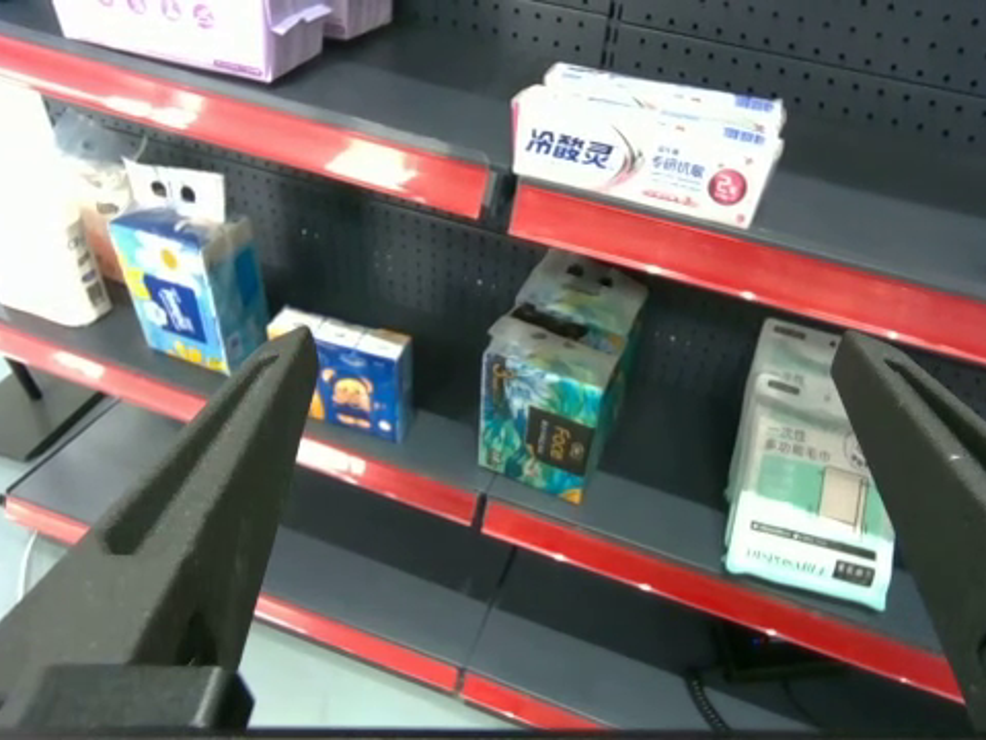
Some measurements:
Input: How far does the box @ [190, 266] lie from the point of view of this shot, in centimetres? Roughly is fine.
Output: Approximately 76 centimetres.
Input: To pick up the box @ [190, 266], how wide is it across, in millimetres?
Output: It's about 149 millimetres across.
